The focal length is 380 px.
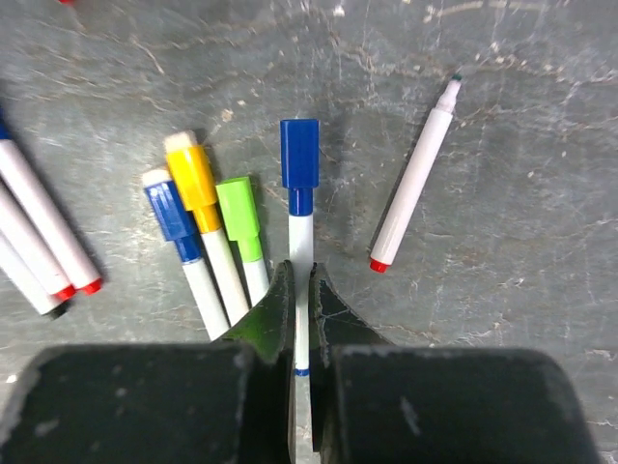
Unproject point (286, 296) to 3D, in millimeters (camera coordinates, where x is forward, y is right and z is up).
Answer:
(107, -6, -18)

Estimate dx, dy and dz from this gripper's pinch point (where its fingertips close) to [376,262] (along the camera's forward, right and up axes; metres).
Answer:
(0.015, 0.031, 0.004)

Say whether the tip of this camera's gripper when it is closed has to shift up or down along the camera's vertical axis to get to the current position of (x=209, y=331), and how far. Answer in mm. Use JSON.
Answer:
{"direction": "down", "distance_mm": 28}

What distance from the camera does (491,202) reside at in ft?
0.544

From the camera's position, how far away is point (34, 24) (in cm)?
14.4

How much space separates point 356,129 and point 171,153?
75 mm

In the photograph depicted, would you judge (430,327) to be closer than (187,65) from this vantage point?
No

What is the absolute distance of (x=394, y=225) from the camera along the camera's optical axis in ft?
0.523

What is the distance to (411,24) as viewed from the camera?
147 millimetres

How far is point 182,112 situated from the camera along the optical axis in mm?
153

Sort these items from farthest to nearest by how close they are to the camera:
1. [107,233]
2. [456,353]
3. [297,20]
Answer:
1. [107,233]
2. [297,20]
3. [456,353]

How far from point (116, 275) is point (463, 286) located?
0.528 ft

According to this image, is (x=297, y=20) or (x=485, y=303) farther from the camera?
(x=485, y=303)

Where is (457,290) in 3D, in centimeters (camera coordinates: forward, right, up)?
(17.6, 7.0, -2.7)

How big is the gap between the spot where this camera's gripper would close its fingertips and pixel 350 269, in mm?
31

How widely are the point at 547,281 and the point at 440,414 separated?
177 mm

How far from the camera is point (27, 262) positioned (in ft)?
0.527

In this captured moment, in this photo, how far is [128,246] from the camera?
16.8 centimetres

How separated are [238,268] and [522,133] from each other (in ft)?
0.446

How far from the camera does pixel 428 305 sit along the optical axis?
0.585 feet

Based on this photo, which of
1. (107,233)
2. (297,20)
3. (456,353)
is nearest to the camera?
(456,353)

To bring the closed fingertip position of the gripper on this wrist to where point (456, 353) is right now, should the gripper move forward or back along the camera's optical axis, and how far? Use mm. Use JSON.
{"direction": "back", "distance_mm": 115}

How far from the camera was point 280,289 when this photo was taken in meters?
0.113

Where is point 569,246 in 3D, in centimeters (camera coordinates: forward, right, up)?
(17.2, 12.0, -0.6)

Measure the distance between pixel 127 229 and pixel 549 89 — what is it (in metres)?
0.189

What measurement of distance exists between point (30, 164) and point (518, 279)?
0.222 meters

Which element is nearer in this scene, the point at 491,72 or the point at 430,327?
the point at 491,72
